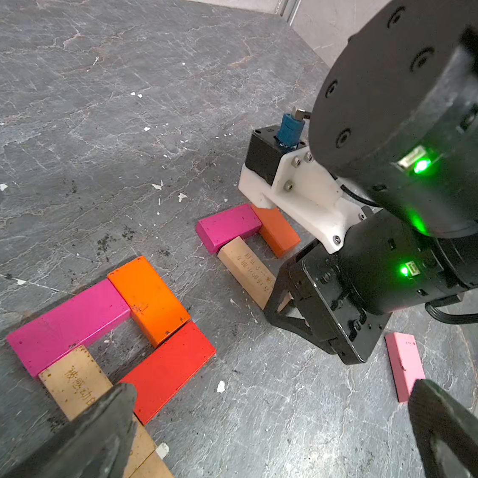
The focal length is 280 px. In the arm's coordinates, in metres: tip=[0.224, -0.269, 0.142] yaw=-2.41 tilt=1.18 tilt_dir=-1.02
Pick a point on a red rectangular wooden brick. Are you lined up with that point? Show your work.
Red rectangular wooden brick: at (163, 373)
Where the gripper would land, going straight down: (196, 442)
Offset right in the picture: about -0.030 m
Offset up in the picture: about 0.032 m
Picture right, in the arm's axes = (cos(yaw), sin(yaw)) = (cos(-2.41), sin(-2.41)) = (-0.744, -0.668)
Picture up, in the arm's axes = (-sin(yaw), cos(yaw)) = (0.668, -0.744)
Move = offset right * picture right + offset up * picture up = -0.030 * (-0.744, -0.668) + 0.032 * (0.668, -0.744) = (0.044, -0.004) m
Target = tip + move = (0.224, -0.269) + (0.044, -0.004) = (0.268, -0.273) m
Distance to move = sqrt(0.044^2 + (-0.004)^2) = 0.044 m
Lined up (within 0.02 m)? 0.044 >= 0.02, so no
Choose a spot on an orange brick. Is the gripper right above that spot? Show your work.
Orange brick: at (160, 314)
Where the gripper would land, going straight down: (196, 442)
Offset right in the picture: about -0.040 m
Offset up in the picture: about 0.067 m
Picture right, in the arm's axes = (cos(yaw), sin(yaw)) = (cos(-2.41), sin(-2.41)) = (-0.744, -0.668)
Picture up, in the arm's axes = (-sin(yaw), cos(yaw)) = (0.668, -0.744)
Move = offset right * picture right + offset up * picture up = -0.040 * (-0.744, -0.668) + 0.067 * (0.668, -0.744) = (0.075, -0.023) m
Target = tip + move = (0.224, -0.269) + (0.075, -0.023) = (0.299, -0.292) m
Distance to move = sqrt(0.075^2 + (-0.023)^2) = 0.078 m
Lined up (within 0.02 m)? 0.078 >= 0.02, so no
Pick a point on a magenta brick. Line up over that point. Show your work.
Magenta brick: at (84, 318)
Where the gripper would land, going straight down: (196, 442)
Offset right in the picture: about -0.084 m
Offset up in the picture: about 0.056 m
Picture right, in the arm's axes = (cos(yaw), sin(yaw)) = (cos(-2.41), sin(-2.41)) = (-0.744, -0.668)
Picture up, in the arm's axes = (-sin(yaw), cos(yaw)) = (0.668, -0.744)
Move = offset right * picture right + offset up * picture up = -0.084 * (-0.744, -0.668) + 0.056 * (0.668, -0.744) = (0.100, 0.014) m
Target = tip + move = (0.224, -0.269) + (0.100, 0.014) = (0.324, -0.255) m
Distance to move = sqrt(0.100^2 + 0.014^2) = 0.101 m
Already lined up (within 0.02 m)? 0.101 >= 0.02, so no
